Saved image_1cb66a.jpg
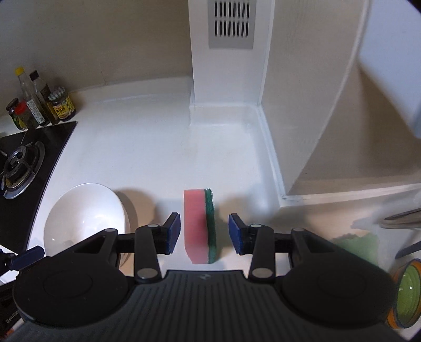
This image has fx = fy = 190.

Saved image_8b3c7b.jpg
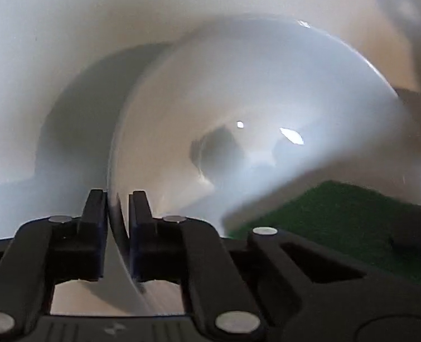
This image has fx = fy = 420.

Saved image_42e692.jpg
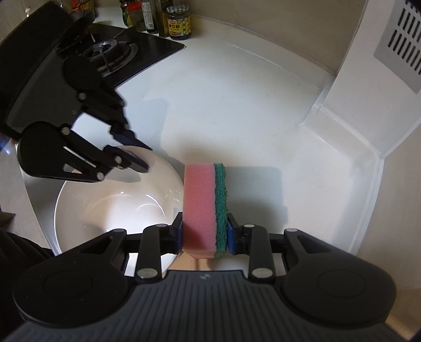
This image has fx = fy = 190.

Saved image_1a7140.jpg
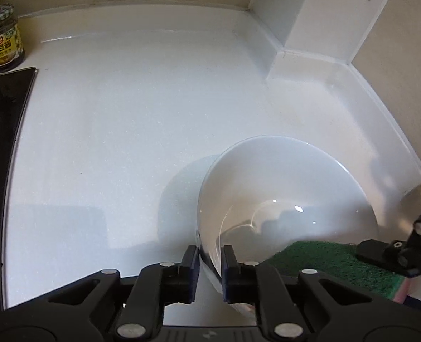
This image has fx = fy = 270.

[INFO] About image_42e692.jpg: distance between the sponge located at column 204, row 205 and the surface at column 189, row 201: 0.4 inches.
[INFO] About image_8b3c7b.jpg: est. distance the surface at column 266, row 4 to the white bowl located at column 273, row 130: 4.8 inches.
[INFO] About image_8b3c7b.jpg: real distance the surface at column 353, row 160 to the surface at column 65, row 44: 6.9 inches.
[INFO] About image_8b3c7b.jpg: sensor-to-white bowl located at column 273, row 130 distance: 8.5 inches.
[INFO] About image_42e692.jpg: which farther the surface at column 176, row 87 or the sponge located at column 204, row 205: The surface at column 176, row 87.
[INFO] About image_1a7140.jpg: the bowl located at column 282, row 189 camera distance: 8.4 inches.
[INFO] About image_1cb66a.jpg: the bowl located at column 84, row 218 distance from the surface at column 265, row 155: 13.5 inches.
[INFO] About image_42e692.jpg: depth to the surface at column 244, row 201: 10.2 inches.
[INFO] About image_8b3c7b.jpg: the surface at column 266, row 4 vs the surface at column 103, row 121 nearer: The surface at column 103, row 121.
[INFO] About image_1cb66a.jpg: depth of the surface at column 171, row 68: 18.8 inches.
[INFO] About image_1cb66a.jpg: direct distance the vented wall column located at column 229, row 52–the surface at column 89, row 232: 16.2 inches.
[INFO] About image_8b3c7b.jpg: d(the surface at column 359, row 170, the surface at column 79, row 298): 6.1 inches.
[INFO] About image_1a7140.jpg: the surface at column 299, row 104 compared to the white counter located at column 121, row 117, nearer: The white counter located at column 121, row 117.
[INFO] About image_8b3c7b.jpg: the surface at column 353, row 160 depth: 8.3 inches.
